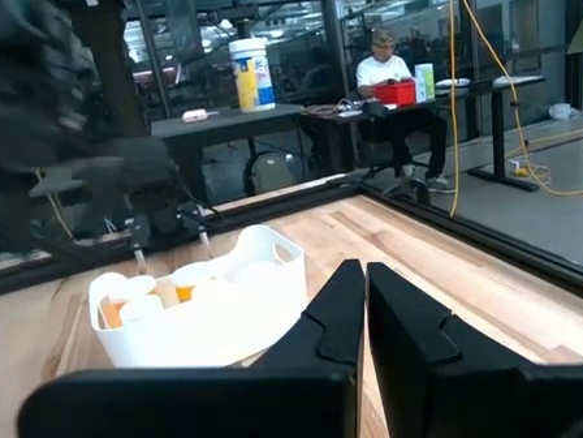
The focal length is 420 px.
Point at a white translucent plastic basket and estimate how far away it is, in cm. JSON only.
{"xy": [215, 329], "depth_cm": 37.7}
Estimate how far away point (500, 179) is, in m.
3.13
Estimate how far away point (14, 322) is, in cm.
55.9
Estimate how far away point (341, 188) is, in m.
0.85
